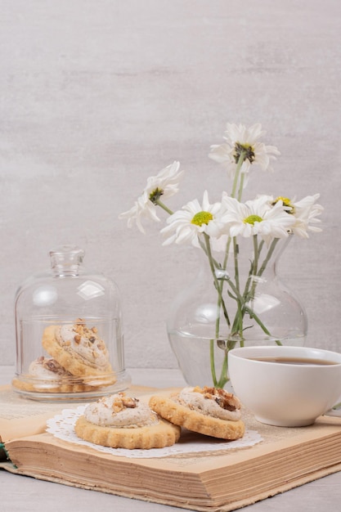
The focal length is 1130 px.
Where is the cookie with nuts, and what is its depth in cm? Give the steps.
Location: (125, 424)
Opposite edges: (79, 417), (180, 433)
Size in the image = sqrt((180 - 79)**2 + (433 - 417)**2) = 102 px
Actual size ~ 6.3 cm
Distance = focal length * actual size / size in the image = 1130 * 6.3 / 102 = 69.8 cm
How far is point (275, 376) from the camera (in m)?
0.723
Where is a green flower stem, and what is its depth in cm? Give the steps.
Location: (218, 310)
Opposite edges: (205, 233), (218, 385)
Size in the image = sqrt((218 - 205)**2 + (385 - 233)**2) = 153 px
Actual size ~ 11.2 cm
Distance = focal length * actual size / size in the image = 1130 * 11.2 / 153 = 82.7 cm
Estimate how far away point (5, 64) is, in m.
1.092
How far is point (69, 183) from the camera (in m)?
1.079
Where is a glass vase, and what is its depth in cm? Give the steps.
Location: (234, 310)
Opposite edges: (180, 369), (289, 236)
Size in the image = sqrt((289 - 180)**2 + (369 - 236)**2) = 172 px
Actual size ~ 12.7 cm
Distance = focal length * actual size / size in the image = 1130 * 12.7 / 172 = 83.4 cm
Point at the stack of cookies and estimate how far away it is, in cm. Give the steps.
Location: (69, 361)
Opposite edges: (13, 384), (105, 347)
Size in the image = sqrt((105 - 13)**2 + (384 - 347)**2) = 99 px
Actual size ~ 7.6 cm
Distance = focal length * actual size / size in the image = 1130 * 7.6 / 99 = 86.7 cm
